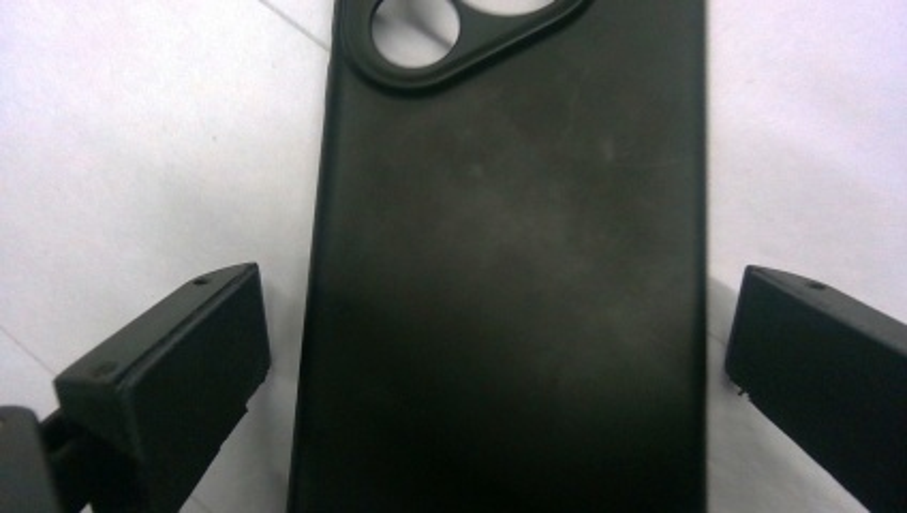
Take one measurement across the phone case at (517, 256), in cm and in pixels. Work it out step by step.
Physical size: about 7.7 cm
Edge pixels: (313, 256), (704, 256)
Apparent size = 704 - 313 = 391 px
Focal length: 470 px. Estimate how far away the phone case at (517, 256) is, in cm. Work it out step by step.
Depth = focal length * physical size / apparent size = 470 * 7.7 / 391 = 9.3 cm
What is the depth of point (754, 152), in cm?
9.9
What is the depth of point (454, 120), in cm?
9.0
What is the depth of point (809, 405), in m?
0.067
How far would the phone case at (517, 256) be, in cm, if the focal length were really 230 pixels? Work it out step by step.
Depth = focal length * physical size / apparent size = 230 * 7.7 / 391 = 4.5 cm
